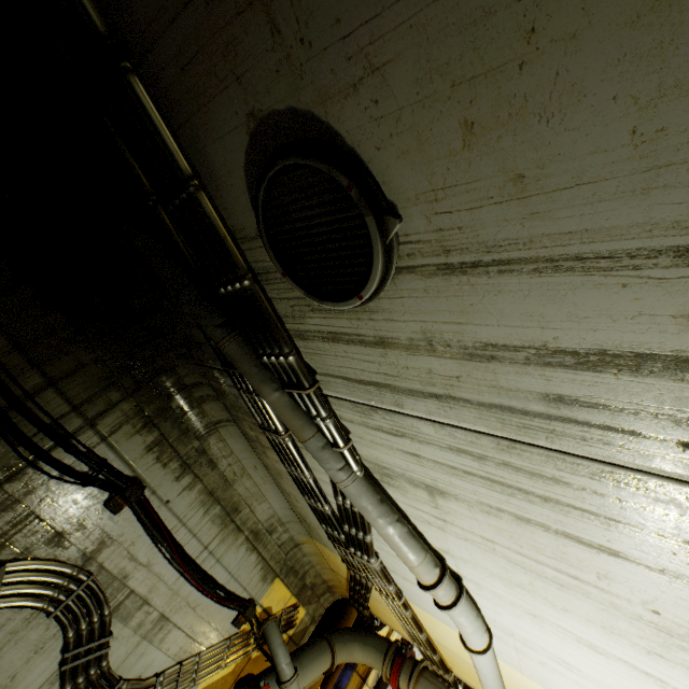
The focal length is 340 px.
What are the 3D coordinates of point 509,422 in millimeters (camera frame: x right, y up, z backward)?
(841, -397, -1754)

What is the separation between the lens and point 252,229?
2.07m

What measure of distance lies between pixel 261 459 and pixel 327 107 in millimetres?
4497

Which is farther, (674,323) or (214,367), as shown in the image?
(214,367)

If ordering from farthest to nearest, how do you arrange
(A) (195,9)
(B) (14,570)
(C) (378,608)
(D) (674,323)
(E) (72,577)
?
(C) (378,608), (E) (72,577), (B) (14,570), (A) (195,9), (D) (674,323)

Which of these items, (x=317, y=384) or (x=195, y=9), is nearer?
(x=195, y=9)

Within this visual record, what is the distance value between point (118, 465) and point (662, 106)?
4.99 m

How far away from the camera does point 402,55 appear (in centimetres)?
112

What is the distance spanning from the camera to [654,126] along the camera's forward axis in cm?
89

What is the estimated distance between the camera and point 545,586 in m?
2.45

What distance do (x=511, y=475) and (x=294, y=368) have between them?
4.98 ft

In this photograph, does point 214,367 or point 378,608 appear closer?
point 214,367

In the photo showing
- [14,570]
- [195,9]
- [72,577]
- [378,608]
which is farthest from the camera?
[378,608]

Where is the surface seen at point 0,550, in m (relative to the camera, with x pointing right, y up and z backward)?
(-3.25, -1.95, -3.25)

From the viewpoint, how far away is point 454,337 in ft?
5.41

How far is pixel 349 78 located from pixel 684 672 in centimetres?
369

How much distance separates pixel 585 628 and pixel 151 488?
4.47 m

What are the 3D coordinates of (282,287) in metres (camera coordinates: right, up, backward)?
(-0.40, 0.37, -2.23)

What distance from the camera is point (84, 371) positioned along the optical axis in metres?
3.64

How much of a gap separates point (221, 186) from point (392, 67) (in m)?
1.23

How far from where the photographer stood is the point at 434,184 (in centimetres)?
129

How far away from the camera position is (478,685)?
505 cm

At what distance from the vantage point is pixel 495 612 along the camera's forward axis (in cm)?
320
